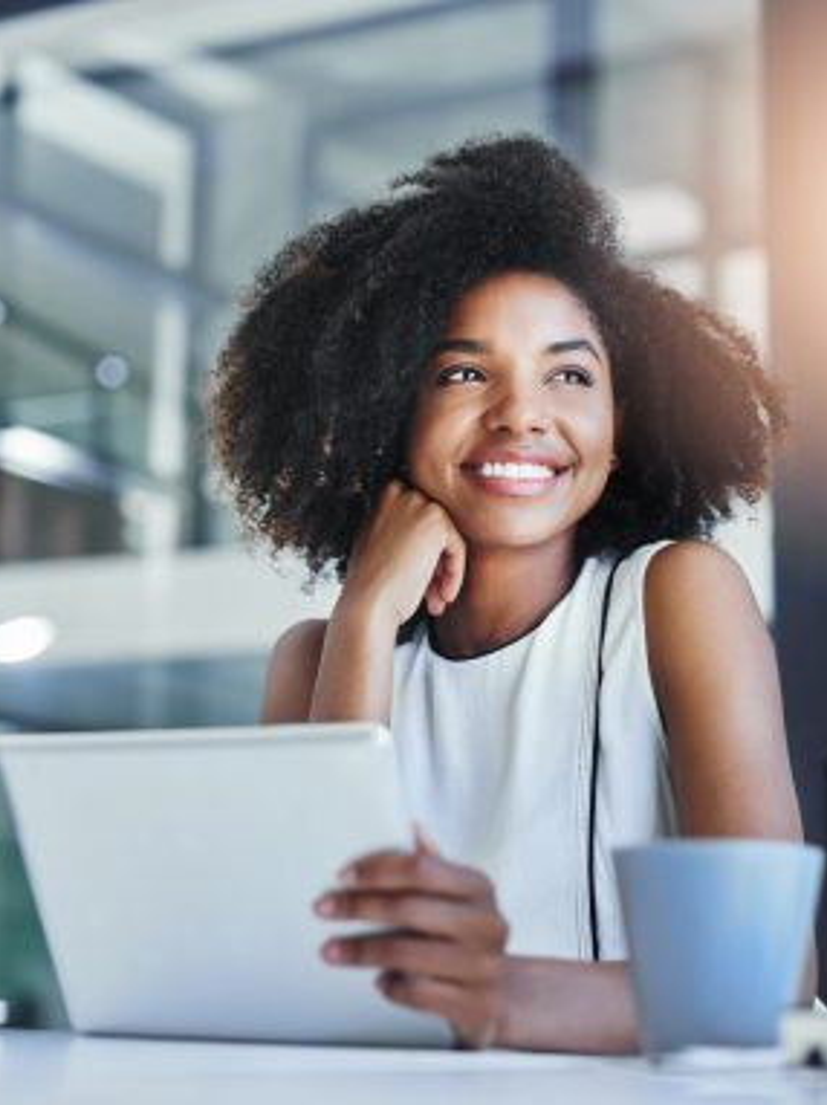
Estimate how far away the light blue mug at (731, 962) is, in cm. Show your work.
Opposite edges: (720, 840), (721, 1055)
Actual size ≈ 10.4 cm
Apparent size = √((721 - 720)² + (1055 - 840)²) = 215 px
Focal length ≈ 2130 px
Distance = focal length × actual size / apparent size = 2130 × 10.4 / 215 = 103.0 cm
